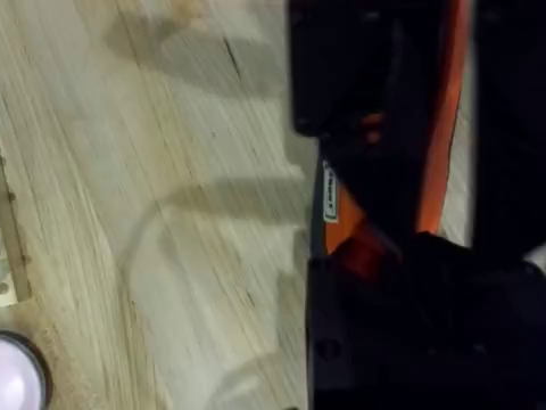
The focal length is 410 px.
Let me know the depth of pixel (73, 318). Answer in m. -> 0.315 m
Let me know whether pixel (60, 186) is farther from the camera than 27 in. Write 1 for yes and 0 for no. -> 0
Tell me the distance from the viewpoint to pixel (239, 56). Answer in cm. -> 30.2 cm
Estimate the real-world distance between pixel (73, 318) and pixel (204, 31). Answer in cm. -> 23.1 cm
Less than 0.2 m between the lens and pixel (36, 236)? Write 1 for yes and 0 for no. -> 0
